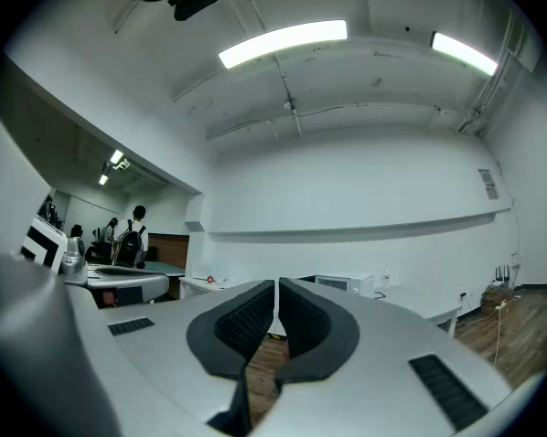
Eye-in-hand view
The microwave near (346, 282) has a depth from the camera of 89.9 centimetres.
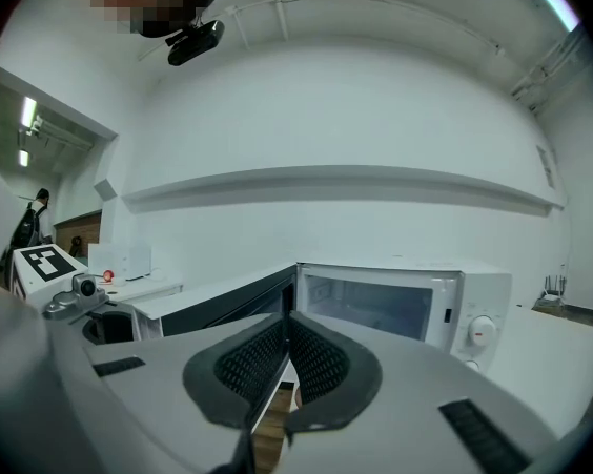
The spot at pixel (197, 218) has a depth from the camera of 103.8 centimetres.
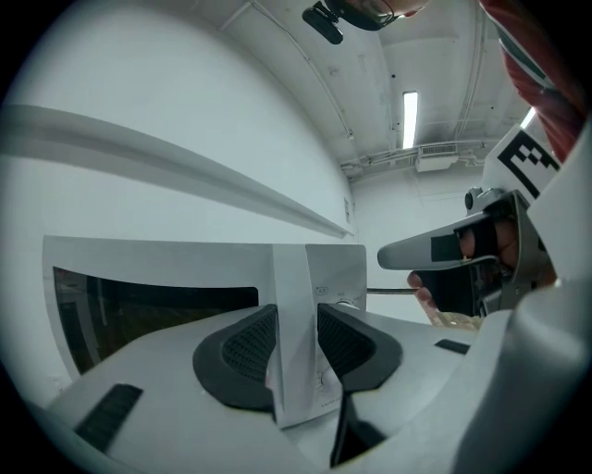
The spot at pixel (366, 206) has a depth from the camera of 344.3 centimetres.
